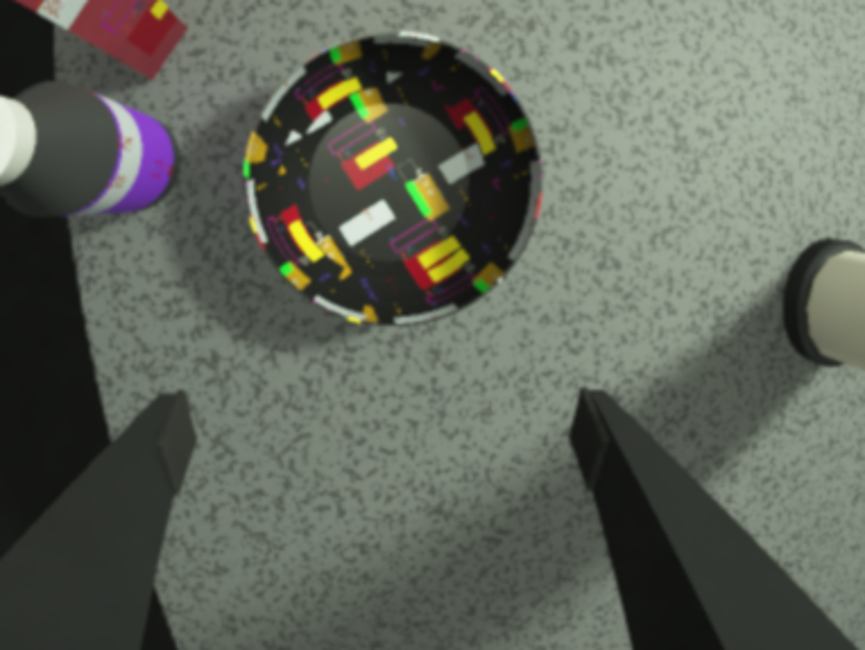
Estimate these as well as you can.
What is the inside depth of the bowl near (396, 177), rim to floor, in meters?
0.051
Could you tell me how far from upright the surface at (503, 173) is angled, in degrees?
32
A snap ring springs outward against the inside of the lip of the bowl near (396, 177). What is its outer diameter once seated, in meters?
0.134
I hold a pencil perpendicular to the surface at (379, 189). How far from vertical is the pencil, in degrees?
0
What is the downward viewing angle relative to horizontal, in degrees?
77
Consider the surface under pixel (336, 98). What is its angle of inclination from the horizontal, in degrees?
49
